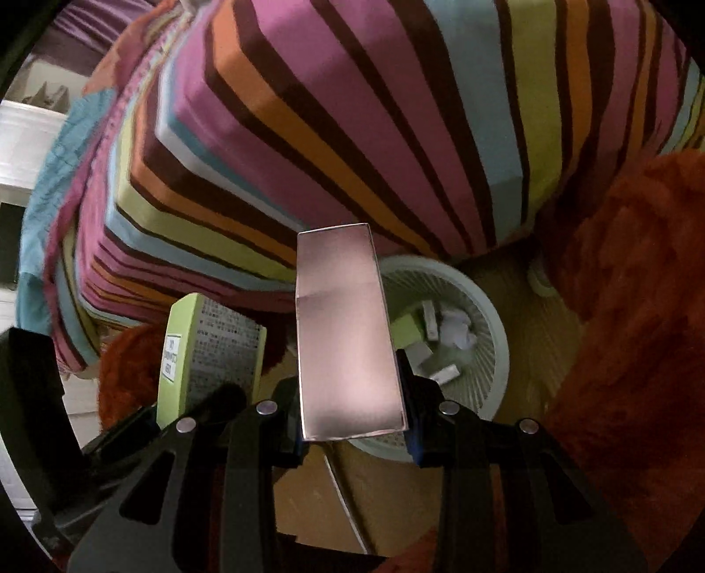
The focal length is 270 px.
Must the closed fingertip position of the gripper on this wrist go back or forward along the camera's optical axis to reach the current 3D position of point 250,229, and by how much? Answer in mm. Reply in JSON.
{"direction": "forward", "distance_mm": 67}

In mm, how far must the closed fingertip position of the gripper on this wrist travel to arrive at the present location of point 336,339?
49

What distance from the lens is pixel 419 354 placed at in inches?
16.41

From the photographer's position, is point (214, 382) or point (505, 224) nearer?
point (214, 382)

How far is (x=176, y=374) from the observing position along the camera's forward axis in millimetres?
110

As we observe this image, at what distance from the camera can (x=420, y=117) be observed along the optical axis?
0.404ft

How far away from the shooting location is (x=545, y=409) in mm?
392

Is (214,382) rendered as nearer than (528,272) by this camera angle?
Yes

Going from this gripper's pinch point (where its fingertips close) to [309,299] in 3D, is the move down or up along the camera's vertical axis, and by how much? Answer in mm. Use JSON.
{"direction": "up", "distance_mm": 33}

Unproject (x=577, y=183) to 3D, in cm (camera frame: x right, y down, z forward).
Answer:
(20.8, -10.0, 17.9)

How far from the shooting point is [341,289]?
3.73 inches

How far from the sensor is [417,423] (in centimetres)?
7.4

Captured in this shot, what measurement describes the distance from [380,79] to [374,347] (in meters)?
0.118

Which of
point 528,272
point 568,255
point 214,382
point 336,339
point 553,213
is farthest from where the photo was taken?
point 528,272

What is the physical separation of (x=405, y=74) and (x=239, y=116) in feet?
0.273

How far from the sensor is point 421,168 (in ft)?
0.533

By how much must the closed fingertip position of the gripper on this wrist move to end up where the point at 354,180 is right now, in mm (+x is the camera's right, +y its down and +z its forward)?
(-4, -106, 37)

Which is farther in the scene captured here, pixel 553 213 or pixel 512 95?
pixel 553 213

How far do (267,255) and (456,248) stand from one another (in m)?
0.210

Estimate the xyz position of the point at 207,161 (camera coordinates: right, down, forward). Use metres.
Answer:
(-0.087, -0.073, 0.125)

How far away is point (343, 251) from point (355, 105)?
0.252 feet

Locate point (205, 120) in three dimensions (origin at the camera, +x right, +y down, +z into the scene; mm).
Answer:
(-80, -87, 104)

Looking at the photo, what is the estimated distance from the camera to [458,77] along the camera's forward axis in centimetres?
9.8

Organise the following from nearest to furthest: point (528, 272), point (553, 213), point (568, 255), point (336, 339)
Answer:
point (336, 339) < point (568, 255) < point (553, 213) < point (528, 272)

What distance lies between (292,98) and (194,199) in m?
0.098

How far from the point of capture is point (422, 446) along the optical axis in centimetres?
6.5

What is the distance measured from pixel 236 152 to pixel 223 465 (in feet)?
0.483
